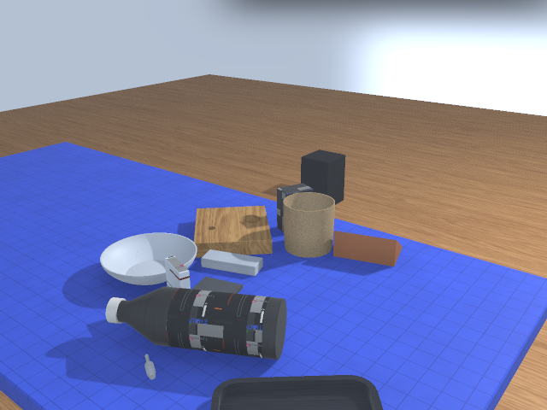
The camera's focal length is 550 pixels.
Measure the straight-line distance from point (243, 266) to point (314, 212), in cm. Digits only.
13.3
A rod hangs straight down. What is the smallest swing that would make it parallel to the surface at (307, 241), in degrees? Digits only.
3
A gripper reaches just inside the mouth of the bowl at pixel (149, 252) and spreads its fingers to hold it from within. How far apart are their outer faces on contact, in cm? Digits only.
13.4
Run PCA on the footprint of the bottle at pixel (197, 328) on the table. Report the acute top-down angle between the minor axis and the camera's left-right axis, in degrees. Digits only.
78
